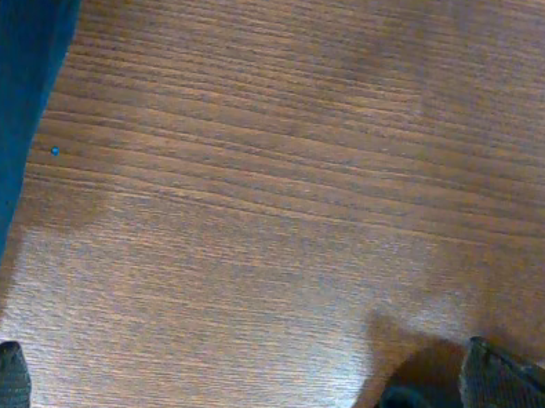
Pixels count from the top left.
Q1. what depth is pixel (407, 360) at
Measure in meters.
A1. 0.216 m

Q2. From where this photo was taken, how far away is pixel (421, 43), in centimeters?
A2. 19.1 cm

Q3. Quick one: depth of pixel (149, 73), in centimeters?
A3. 18.0 cm

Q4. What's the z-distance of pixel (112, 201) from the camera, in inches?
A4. 7.3 in

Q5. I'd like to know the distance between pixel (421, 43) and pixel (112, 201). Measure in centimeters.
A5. 14.6 cm

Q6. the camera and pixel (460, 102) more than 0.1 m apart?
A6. yes

